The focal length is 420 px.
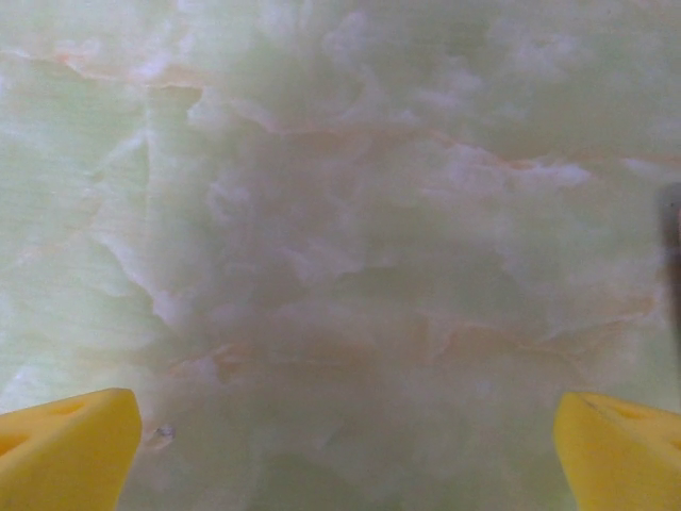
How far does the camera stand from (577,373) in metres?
0.102

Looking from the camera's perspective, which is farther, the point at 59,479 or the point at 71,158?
the point at 71,158

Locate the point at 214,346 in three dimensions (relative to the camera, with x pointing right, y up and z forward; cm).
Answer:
(-3.3, -2.4, 11.0)

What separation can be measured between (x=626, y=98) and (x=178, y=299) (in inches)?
4.95

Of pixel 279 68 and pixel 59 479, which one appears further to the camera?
pixel 279 68

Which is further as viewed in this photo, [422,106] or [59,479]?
[422,106]

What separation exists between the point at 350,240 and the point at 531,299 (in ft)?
0.156

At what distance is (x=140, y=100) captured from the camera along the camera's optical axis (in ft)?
0.376

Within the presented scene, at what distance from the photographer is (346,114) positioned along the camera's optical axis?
0.110 m

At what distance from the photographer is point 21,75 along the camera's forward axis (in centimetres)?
11.8

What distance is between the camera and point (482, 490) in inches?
4.02

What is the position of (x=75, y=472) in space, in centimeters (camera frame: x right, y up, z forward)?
(-4.6, -3.8, 7.2)

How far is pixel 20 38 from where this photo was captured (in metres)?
0.119

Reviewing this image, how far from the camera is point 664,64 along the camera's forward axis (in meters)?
0.103

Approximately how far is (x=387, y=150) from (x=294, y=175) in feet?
0.083

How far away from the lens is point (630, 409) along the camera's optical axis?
0.079 m

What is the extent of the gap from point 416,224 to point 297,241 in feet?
0.102

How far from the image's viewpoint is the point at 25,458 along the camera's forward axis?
0.202ft

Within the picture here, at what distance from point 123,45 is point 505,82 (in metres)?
0.105

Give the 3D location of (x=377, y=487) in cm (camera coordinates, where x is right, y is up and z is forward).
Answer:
(0.9, -5.8, 10.4)

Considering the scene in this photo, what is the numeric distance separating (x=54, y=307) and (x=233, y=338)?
52 mm
